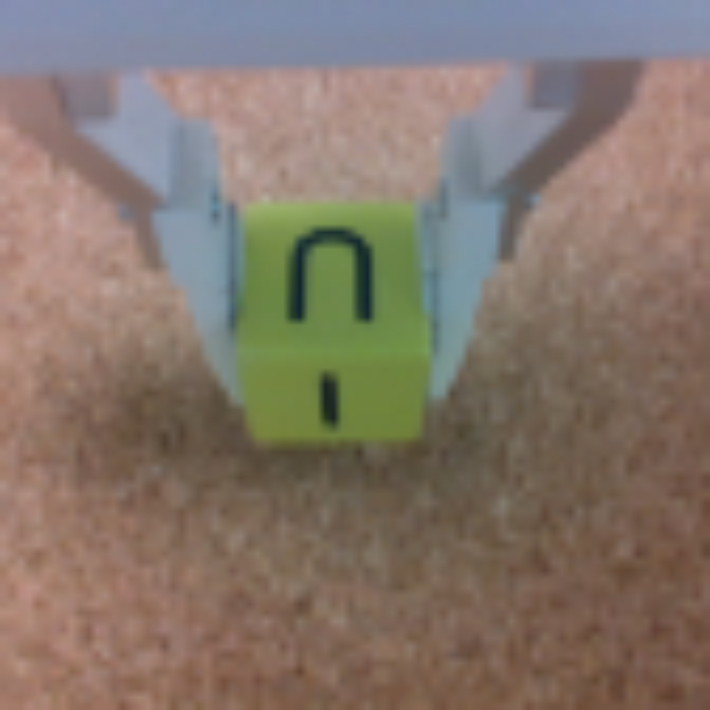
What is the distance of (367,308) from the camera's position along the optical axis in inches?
6.45

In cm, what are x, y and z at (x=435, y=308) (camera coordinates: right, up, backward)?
(1.3, 0.9, -16.4)

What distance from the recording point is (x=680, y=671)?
0.580 ft

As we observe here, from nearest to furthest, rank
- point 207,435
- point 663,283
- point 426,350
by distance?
point 426,350 < point 207,435 < point 663,283

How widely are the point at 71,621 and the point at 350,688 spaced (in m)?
0.058

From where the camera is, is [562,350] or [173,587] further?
[562,350]

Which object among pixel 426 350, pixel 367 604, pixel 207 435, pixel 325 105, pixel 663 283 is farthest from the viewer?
pixel 325 105

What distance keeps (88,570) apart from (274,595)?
39 millimetres

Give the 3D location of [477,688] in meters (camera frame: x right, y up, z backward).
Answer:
(0.022, -0.065, -0.175)

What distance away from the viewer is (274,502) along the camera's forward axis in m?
0.195

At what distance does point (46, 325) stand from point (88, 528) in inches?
2.21

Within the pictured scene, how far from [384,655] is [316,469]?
4.3 centimetres

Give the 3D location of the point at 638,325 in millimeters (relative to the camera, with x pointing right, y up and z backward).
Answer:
(68, 8, -221)

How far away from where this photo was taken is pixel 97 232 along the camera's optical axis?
23.6 centimetres

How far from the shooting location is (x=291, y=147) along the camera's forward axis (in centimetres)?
25.3

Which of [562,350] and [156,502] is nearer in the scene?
[156,502]

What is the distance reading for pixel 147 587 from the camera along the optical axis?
0.607 ft

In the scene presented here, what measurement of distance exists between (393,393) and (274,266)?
0.033 m

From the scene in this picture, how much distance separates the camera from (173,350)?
0.710ft

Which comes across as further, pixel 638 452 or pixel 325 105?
pixel 325 105

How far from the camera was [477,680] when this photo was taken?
0.176m

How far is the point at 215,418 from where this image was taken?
20.7 cm

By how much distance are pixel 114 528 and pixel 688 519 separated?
0.124m
